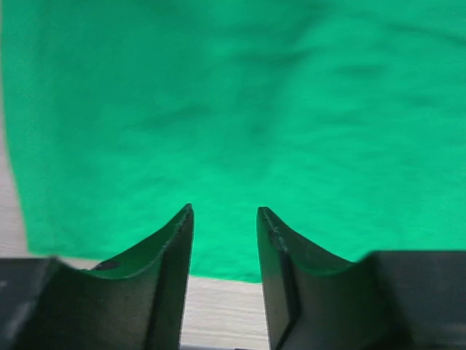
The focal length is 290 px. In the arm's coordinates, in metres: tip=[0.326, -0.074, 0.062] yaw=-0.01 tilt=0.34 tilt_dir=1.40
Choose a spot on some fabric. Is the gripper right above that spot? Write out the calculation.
Fabric: at (317, 111)
Spot straight below the gripper: (223, 166)
Offset right in the picture ≈ 0.058 m
Offset up in the picture ≈ 0.038 m
Picture right, in the arm's axes = (cos(yaw), sin(yaw)) = (cos(-0.01), sin(-0.01)) = (1.000, -0.010)
Picture up, in the arm's axes = (-sin(yaw), cos(yaw)) = (0.010, 1.000)
Move = offset right × picture right + offset up × picture up = 0.058 × (1.000, -0.010) + 0.038 × (0.010, 1.000) = (0.058, 0.037) m
Target = tip + move = (0.326, -0.074) + (0.058, 0.037) = (0.384, -0.037) m
Length of the move = √(0.058² + 0.037²) = 0.069 m
Lined up (within 0.02 m)? 0.069 ≥ 0.02, so no
